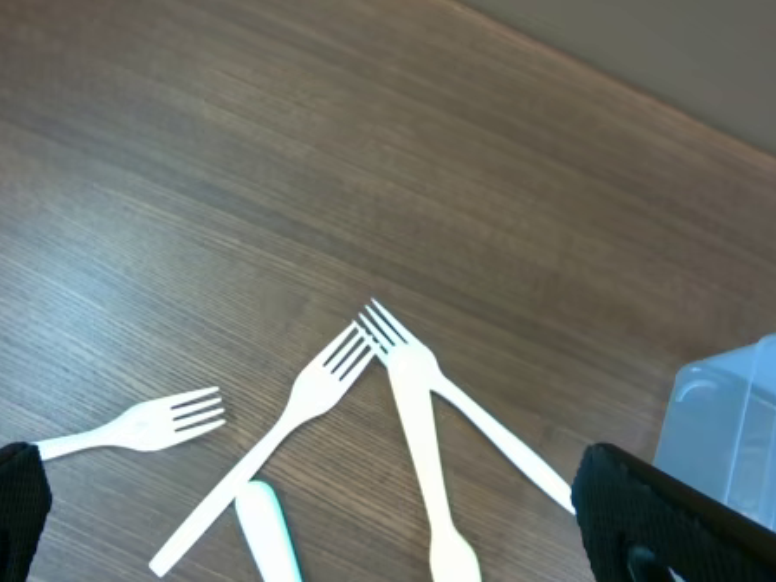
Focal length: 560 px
Looking at the image, how far left or right of the fingertips is the container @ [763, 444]? Give it in metres. No need to be exact.
Answer:
0.21 to the right
How far must the fingertips go to be at the long fork @ [321, 385]? Give it in metres. No need to be exact. Number only.
Answer:
0.24
How far ahead of the fingertips is the container, measured along the gripper's pointing direction? Give it in metres. No need to be exact. Number only.
Answer:
0.13
